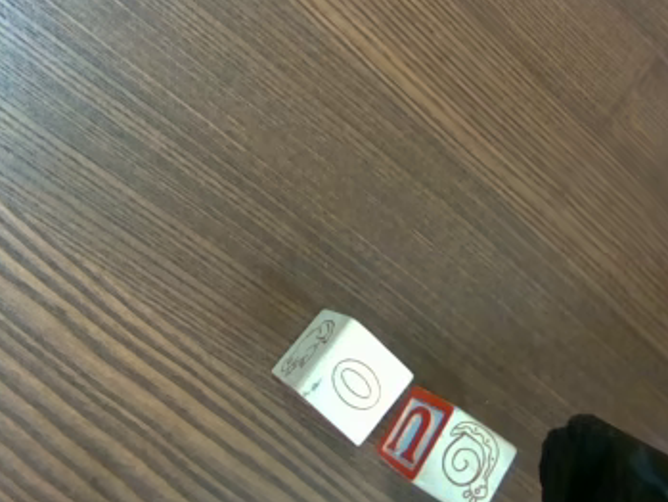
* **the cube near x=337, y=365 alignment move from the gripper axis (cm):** right by 2.5, down by 5.3
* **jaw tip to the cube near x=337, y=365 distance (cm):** 10.6
